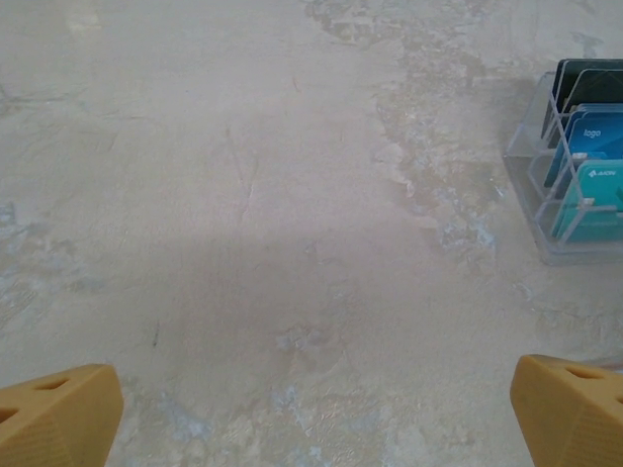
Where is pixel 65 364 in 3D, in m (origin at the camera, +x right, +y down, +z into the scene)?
(-0.135, 0.072, 0.213)

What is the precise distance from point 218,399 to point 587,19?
510 millimetres

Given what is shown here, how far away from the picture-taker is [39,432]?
69mm

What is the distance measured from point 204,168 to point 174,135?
0.126 feet

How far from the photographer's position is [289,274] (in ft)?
0.824

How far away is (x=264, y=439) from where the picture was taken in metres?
0.207

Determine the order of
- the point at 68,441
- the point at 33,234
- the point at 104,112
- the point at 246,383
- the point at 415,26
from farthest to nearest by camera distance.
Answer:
1. the point at 415,26
2. the point at 104,112
3. the point at 33,234
4. the point at 246,383
5. the point at 68,441

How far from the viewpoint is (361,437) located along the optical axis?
212 millimetres

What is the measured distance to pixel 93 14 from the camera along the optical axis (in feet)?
1.133

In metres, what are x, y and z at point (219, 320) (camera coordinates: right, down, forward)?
(-0.054, 0.052, 0.233)

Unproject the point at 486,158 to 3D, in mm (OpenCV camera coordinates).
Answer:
(139, -60, 313)

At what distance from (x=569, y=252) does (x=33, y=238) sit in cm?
35.6

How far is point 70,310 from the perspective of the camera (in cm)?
22.7

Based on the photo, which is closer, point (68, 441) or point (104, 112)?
point (68, 441)

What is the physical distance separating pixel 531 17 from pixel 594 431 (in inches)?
18.29

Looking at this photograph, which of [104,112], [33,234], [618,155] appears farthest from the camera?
[104,112]

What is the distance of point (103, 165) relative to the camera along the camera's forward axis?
27.4cm

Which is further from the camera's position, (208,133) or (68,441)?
(208,133)

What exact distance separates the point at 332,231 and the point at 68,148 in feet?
0.649

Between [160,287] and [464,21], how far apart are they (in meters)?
0.381

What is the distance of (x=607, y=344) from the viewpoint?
0.251m

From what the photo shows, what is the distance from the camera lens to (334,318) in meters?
0.241

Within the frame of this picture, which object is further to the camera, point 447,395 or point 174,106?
point 174,106
